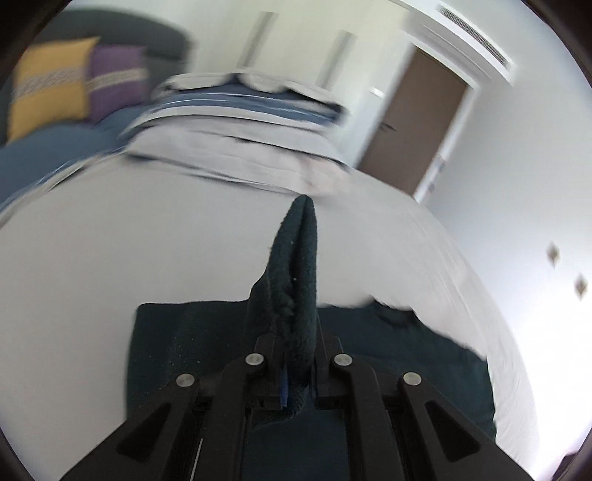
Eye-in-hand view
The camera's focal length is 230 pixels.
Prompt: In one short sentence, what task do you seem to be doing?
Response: I seem to be handling a garment laid out on a bed, perhaps to fold it.

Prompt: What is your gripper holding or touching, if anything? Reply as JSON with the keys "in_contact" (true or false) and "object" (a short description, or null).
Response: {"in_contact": true, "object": "dark green cloth, possibly a garment"}

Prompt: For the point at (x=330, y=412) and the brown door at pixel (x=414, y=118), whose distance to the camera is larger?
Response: the brown door at pixel (x=414, y=118)

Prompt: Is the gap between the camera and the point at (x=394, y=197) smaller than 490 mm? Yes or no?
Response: no

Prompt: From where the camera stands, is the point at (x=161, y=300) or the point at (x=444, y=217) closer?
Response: the point at (x=161, y=300)

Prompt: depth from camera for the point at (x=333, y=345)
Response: around 90 mm

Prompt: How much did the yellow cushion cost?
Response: The photo can't show what the yellow cushion cost, so I can't tell.

